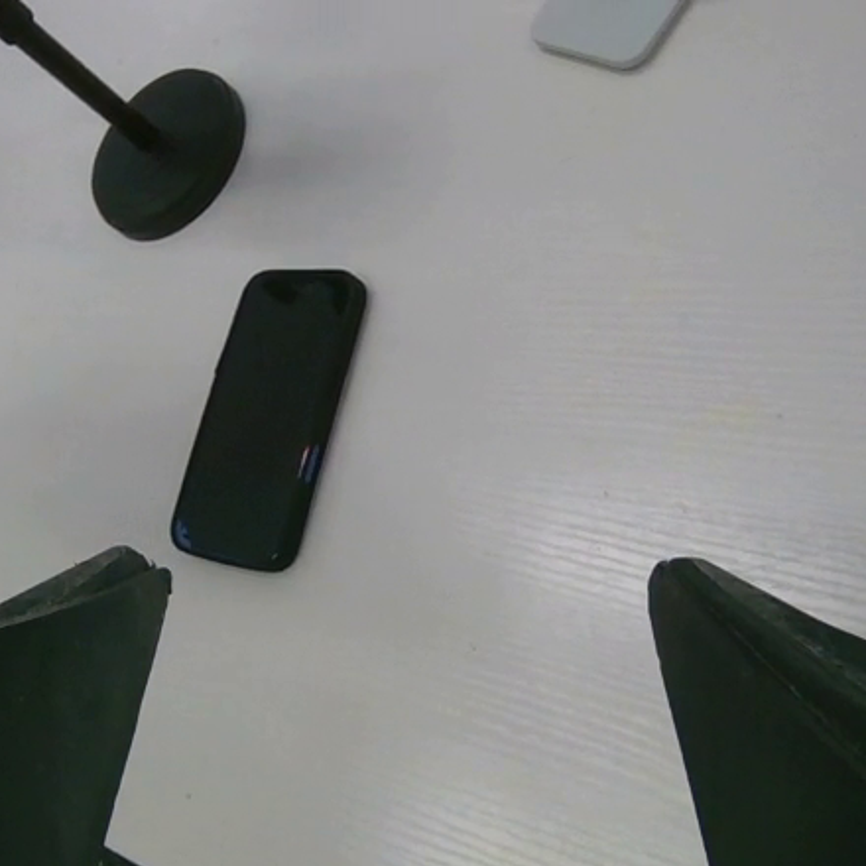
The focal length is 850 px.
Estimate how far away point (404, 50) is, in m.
0.456
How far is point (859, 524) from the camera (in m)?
0.286
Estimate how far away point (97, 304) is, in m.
0.520
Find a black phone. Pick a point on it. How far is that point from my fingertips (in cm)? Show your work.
Where the fingertips would meet: at (404, 573), depth ≈ 14.9 cm
Black phone: at (276, 388), depth ≈ 41.5 cm
Ahead = object depth - fingertip depth = 41.5 - 14.9 = 26.6 cm
Right of the fingertips ≈ -6.7 cm
Down from the fingertips ≈ -5.7 cm
Straight-line distance = √(ahead² + right² + down²) = √(26.6² + (-6.7)² + (-5.7)²) = 28.0 cm
